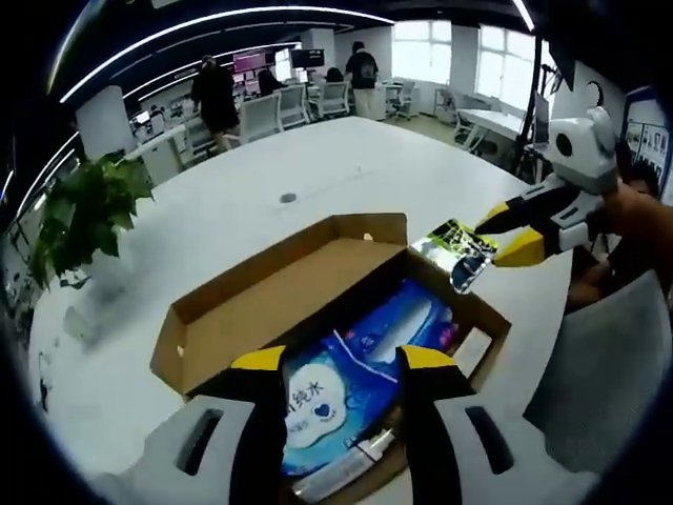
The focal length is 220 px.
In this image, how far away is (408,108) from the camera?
3.908 metres

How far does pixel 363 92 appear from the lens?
9.679 feet

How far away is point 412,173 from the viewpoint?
563mm

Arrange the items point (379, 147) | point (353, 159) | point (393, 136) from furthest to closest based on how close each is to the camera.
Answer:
point (393, 136)
point (379, 147)
point (353, 159)

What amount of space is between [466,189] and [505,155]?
2.147 metres

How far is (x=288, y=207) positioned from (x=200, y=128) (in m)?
2.779

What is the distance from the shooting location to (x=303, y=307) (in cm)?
20.9

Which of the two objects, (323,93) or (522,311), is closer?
(522,311)

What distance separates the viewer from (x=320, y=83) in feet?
8.173

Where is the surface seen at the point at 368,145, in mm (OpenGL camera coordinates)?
(84, 365, -715)

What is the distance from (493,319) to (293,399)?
21.8cm

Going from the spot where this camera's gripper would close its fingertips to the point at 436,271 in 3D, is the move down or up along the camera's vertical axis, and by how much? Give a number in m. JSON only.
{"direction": "up", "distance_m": 0.027}

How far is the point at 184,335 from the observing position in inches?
8.83

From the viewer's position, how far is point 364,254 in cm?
27.3

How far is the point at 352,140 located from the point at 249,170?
0.392m

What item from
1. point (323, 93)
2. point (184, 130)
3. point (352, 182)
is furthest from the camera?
point (323, 93)

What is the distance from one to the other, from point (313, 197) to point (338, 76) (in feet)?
10.594

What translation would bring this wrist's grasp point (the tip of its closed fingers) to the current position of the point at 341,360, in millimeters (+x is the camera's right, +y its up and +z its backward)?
(-1, -57, -75)

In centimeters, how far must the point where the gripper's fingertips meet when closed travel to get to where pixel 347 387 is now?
10.8

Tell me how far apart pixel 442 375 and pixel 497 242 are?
15.94 inches

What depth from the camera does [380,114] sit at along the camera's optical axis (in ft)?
11.664

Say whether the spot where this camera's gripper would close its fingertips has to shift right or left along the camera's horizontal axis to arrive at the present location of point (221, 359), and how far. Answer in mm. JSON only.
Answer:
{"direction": "left", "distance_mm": 113}

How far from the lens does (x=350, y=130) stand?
857 mm

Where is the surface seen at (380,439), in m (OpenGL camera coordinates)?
(0.035, -0.183, -0.156)

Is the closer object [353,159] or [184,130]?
[353,159]

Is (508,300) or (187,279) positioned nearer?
(508,300)

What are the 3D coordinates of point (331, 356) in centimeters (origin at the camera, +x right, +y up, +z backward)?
(-1.3, -10.6, -20.5)
